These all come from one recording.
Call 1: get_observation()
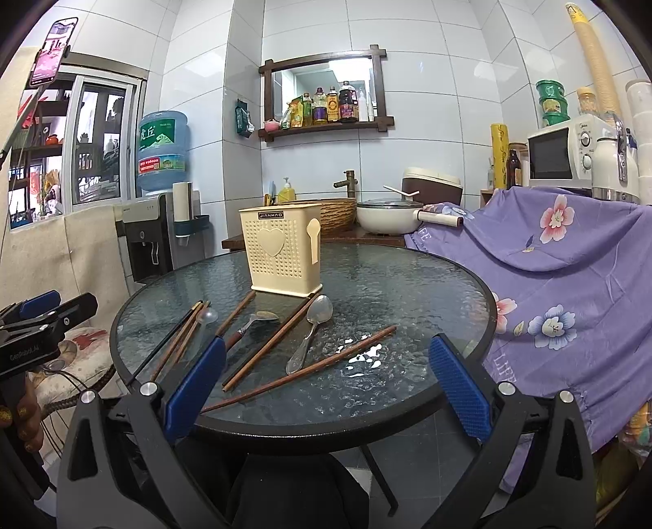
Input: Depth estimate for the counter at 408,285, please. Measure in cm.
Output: 47.1
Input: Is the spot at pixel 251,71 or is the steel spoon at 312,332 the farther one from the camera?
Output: spot at pixel 251,71
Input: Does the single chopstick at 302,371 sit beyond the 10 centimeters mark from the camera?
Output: yes
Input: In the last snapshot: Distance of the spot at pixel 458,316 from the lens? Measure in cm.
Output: 33.1
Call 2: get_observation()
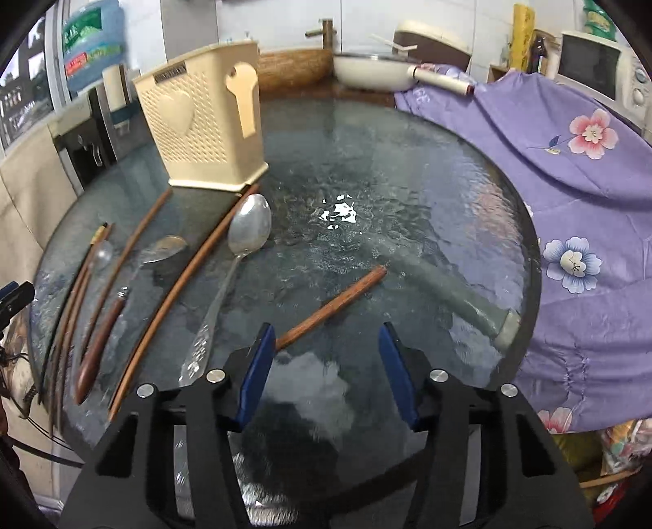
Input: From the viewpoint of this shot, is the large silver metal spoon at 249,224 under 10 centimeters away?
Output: no
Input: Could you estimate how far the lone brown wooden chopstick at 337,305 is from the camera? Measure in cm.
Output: 15.3
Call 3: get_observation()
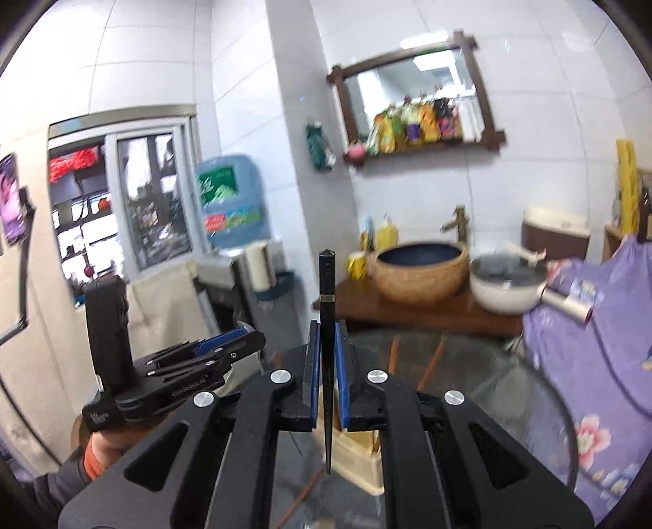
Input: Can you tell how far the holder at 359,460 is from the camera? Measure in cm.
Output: 24.7
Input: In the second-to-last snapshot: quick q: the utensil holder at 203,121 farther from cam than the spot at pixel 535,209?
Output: no
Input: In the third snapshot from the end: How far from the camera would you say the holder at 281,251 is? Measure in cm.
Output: 43.1
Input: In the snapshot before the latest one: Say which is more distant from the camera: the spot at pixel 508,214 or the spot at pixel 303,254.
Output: spot at pixel 508,214
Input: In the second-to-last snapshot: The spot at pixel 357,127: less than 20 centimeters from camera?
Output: no
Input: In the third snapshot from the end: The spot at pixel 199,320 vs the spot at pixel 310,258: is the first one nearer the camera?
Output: yes
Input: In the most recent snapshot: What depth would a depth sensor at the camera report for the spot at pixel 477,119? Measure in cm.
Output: 76.6
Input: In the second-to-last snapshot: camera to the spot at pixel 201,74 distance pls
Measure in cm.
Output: 15.3
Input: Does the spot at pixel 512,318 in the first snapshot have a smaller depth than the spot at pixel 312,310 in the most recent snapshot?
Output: yes
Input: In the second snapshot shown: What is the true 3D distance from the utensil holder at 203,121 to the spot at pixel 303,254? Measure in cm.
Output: 16.6
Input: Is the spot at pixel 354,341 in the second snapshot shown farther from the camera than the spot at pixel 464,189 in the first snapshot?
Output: no
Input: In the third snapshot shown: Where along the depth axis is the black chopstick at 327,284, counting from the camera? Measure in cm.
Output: 11.2
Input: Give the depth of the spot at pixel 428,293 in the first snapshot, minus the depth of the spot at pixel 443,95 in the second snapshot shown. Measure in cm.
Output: -11.0
